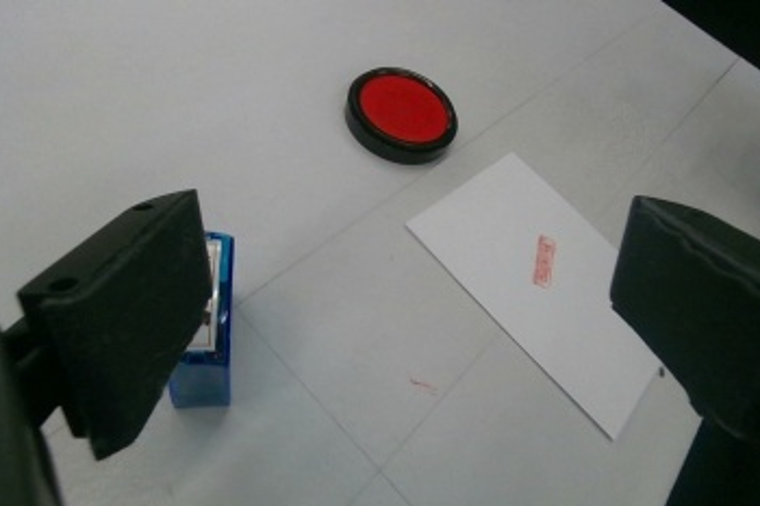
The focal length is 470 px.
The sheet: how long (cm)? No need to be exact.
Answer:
15
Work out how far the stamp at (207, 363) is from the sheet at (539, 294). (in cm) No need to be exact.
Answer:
18
